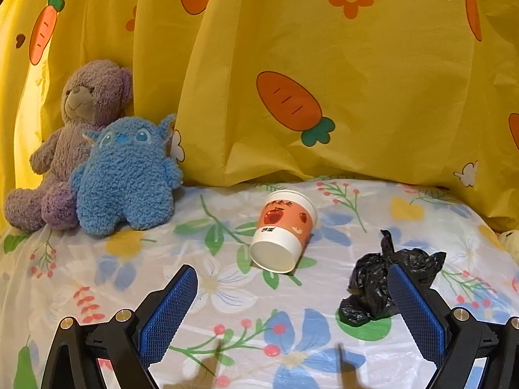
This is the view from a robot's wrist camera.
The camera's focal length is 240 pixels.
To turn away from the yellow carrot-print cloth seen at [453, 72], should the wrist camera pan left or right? left
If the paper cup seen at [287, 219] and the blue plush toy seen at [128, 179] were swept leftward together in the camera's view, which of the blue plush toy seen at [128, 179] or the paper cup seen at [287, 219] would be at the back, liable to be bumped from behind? the paper cup
